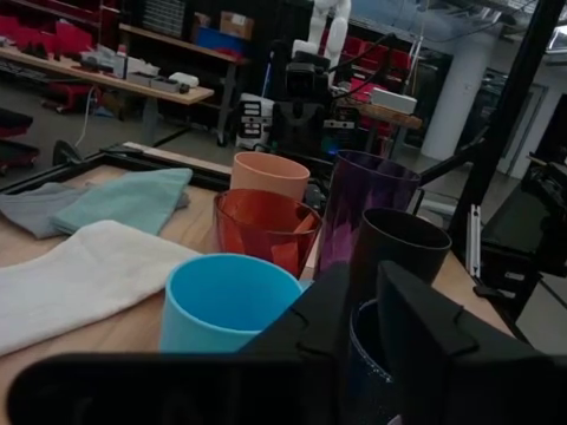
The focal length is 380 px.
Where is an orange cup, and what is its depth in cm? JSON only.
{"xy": [272, 181], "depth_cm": 35.8}
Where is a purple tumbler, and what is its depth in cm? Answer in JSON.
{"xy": [373, 183], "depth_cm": 36.7}
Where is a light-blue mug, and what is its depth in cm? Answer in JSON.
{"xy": [232, 291], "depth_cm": 28.1}
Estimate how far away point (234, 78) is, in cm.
442.6
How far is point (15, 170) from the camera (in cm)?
250.3
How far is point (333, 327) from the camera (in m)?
0.068
